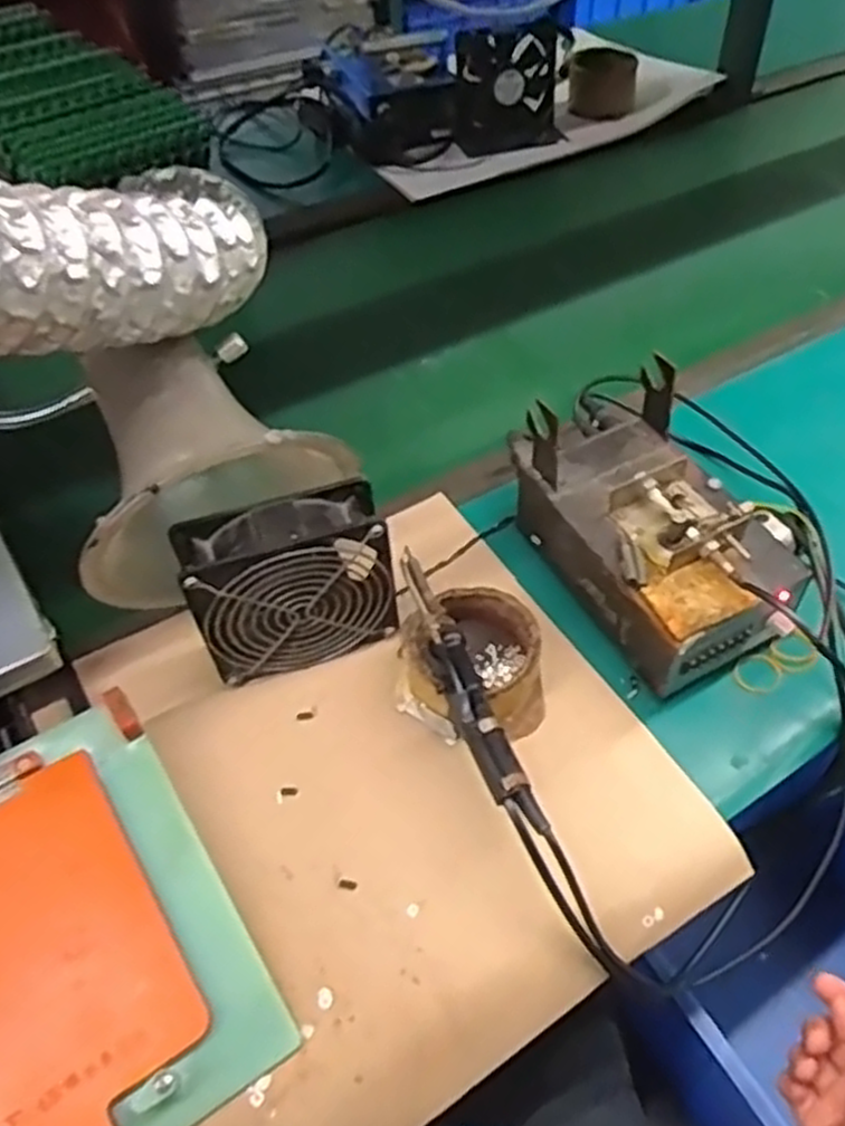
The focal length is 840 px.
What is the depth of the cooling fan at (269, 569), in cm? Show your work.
Edges: (186, 604), (390, 553)
Physical span parallel to the image plane ≈ 13.2 cm
Span in pixels = √((390 - 186)² + (604 - 553)²) = 210 px
Depth = focal length · physical span / span in pixels = 840 · 13.2 / 210 = 52.8 cm
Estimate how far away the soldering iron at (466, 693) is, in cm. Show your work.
Edges: (409, 552), (538, 834)
Physical span parallel to the image plane ≈ 18.4 cm
Span in pixels = √((538 - 409)² + (834 - 552)²) = 310 px
Depth = focal length · physical span / span in pixels = 840 · 18.4 / 310 = 49.9 cm
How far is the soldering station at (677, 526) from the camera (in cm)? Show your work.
Edges: (538, 402), (730, 664)
Physical span parallel to the image plane ≈ 22.6 cm
Span in pixels = √((730 - 538)² + (664 - 402)²) = 325 px
Depth = focal length · physical span / span in pixels = 840 · 22.6 / 325 = 58.4 cm
